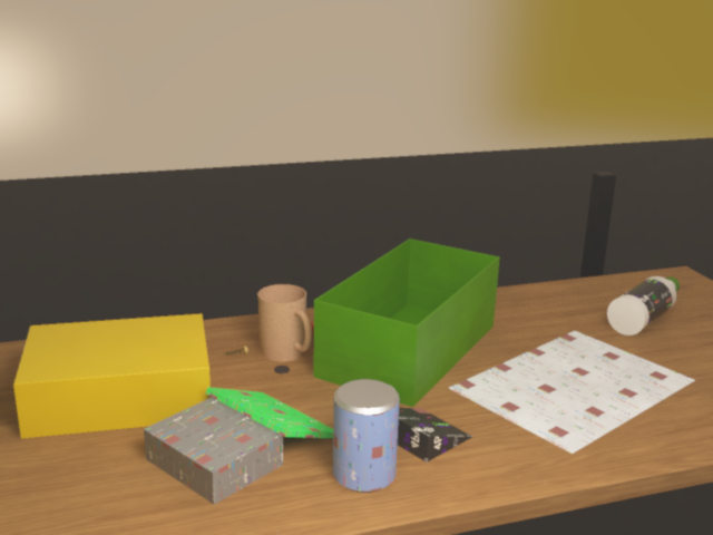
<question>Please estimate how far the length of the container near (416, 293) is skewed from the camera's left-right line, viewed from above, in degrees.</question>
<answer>61 degrees.</answer>
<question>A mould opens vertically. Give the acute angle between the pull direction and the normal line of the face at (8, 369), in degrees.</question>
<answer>0 degrees.</answer>
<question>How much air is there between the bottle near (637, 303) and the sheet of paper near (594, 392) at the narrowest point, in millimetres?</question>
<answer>49 mm.</answer>
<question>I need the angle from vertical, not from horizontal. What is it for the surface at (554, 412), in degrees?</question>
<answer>90 degrees.</answer>
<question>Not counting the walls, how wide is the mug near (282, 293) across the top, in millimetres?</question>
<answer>68 mm.</answer>
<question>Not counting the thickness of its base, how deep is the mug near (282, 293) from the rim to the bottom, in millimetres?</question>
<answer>90 mm.</answer>
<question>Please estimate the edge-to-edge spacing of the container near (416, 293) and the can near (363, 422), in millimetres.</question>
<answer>135 mm.</answer>
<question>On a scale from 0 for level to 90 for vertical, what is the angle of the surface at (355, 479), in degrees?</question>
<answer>90 degrees.</answer>
